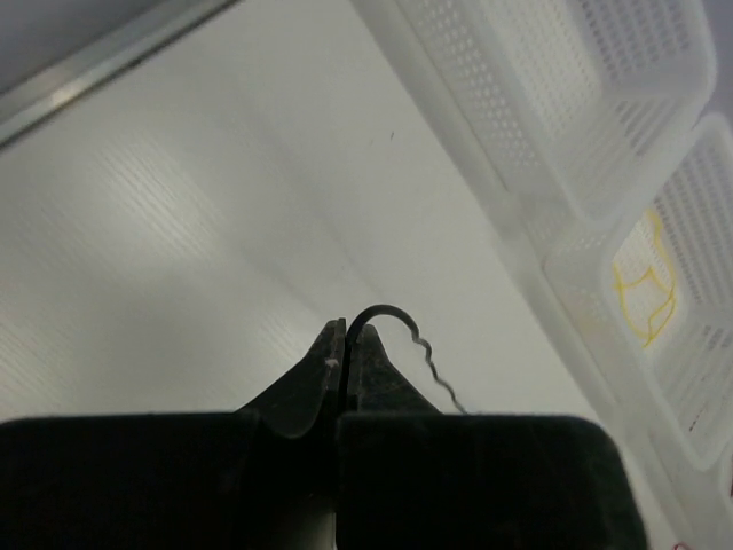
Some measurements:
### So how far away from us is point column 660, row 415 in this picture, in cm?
Approximately 48.1cm

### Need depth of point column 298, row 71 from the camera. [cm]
Approximately 35.4cm

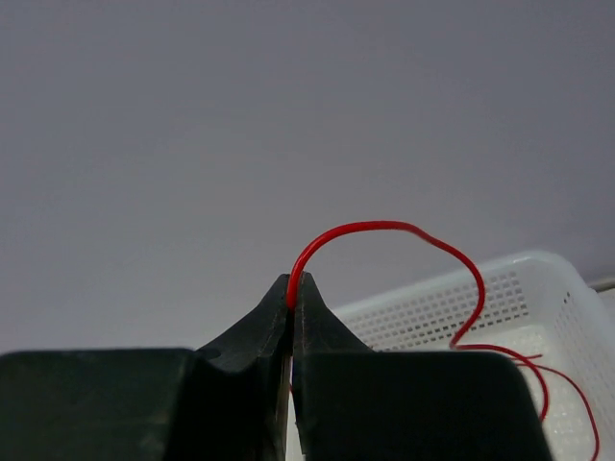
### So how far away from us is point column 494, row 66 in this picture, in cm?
Approximately 27.3cm

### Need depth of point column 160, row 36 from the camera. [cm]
Approximately 25.5cm

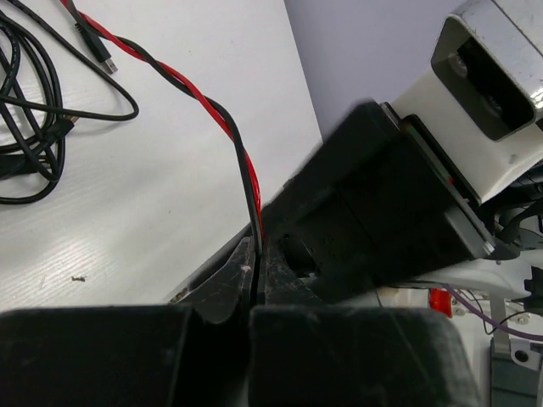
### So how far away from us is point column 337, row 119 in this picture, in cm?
Approximately 69.7cm

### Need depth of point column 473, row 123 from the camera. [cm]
Approximately 12.9cm

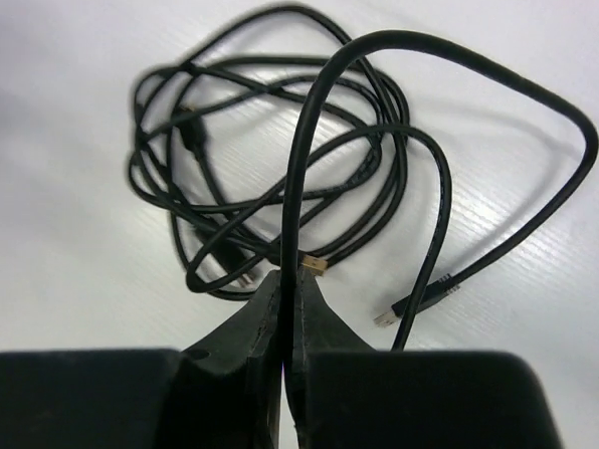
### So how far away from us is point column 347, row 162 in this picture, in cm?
Approximately 22.0cm

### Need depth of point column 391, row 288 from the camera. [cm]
Approximately 22.2cm

